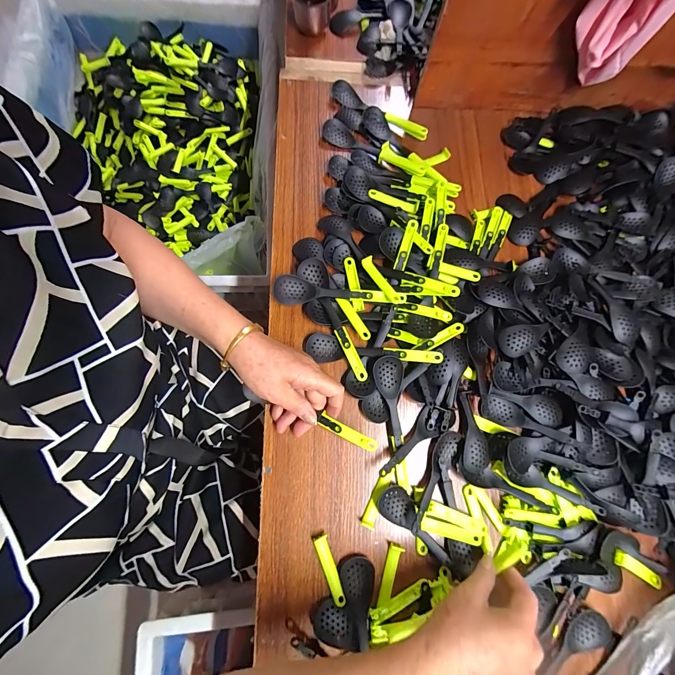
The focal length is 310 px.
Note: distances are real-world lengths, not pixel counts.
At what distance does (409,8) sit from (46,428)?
806 millimetres

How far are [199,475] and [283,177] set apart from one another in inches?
18.90

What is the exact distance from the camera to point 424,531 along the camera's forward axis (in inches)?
14.71

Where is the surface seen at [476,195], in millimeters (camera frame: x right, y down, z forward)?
(227, -232, 504)

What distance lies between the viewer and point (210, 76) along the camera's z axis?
828mm

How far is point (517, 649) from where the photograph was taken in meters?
0.27

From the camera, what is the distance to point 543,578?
362 mm

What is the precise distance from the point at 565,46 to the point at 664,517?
0.66 meters

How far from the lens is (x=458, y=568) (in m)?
0.36

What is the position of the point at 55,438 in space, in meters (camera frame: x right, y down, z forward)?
(-0.189, 0.068, 0.206)

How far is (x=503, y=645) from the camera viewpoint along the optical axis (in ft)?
0.89

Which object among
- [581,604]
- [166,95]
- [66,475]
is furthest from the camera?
[166,95]

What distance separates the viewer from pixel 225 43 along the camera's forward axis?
0.86m

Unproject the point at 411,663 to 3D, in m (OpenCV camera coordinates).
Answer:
(0.062, 0.274, 0.259)

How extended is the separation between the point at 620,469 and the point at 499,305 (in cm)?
26.1

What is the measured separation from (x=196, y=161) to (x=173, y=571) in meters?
0.89

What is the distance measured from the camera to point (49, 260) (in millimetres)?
213

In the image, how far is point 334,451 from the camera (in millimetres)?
394

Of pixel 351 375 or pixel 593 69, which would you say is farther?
pixel 593 69

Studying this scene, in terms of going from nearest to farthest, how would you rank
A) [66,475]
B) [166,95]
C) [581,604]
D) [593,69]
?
[66,475]
[581,604]
[593,69]
[166,95]

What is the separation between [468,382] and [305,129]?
1.550 ft

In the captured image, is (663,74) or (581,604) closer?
(581,604)

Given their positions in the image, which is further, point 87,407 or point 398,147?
point 398,147
